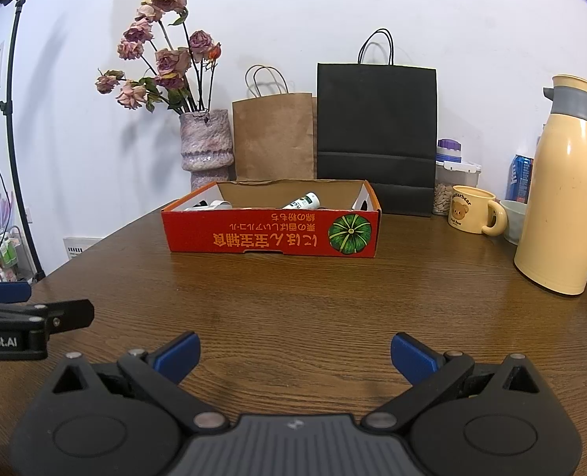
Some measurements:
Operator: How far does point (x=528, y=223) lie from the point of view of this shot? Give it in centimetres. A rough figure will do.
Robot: 33 cm.
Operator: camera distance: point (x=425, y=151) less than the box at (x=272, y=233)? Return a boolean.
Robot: False
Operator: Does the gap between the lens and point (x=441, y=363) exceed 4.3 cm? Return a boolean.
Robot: True
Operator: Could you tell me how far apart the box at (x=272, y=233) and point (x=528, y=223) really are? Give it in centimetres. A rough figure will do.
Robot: Somewhere around 39 cm.
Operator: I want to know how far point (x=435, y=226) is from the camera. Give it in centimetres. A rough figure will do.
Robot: Depth: 53 cm.
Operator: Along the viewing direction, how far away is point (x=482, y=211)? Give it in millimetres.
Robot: That's 478 mm.
